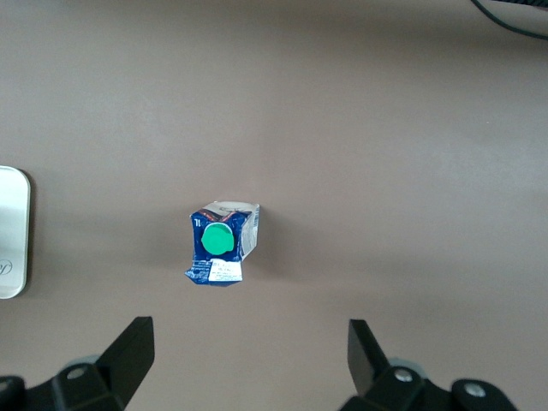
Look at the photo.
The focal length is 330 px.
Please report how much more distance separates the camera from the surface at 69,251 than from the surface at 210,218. Looks like 19.6 cm.
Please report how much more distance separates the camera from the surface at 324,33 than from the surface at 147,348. Looks like 37.1 cm.
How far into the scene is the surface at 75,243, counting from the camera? Depth: 54.9 cm.
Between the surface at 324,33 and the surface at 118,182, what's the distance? Close to 40.7 cm.
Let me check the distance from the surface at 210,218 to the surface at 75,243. Around 33.2 cm.
